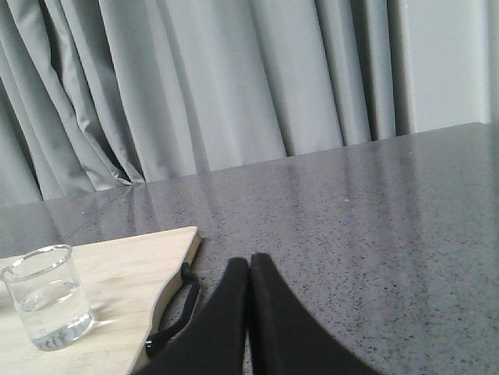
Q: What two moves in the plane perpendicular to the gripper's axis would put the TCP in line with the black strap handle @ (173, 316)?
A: left 0.063 m, down 0.144 m
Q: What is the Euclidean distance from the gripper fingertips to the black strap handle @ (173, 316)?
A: 0.222 m
